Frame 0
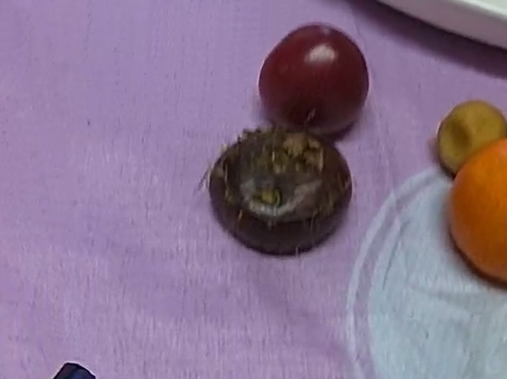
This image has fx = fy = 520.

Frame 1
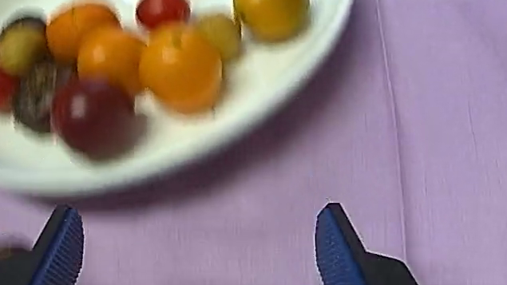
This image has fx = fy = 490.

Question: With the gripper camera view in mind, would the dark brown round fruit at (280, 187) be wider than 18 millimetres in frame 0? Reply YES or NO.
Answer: YES

